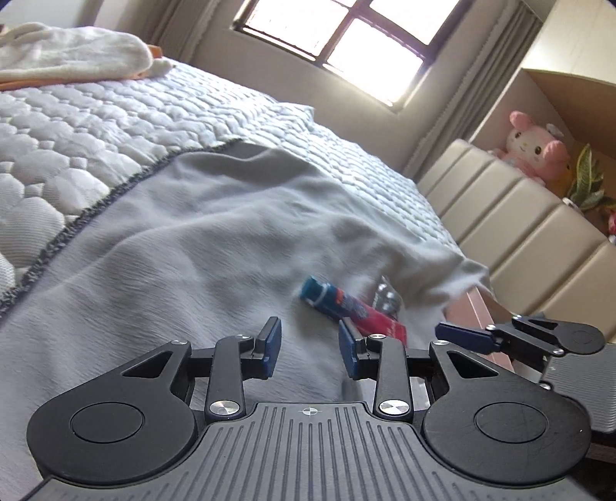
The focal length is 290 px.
The z-distance from the camera to the grey blanket near (193,247) is 220 millimetres.
Seen from the camera, pixel (415,476) lies at a depth of 40 millimetres.
For pixel (76,322) versus pixel (195,297), the deeper object is pixel (195,297).
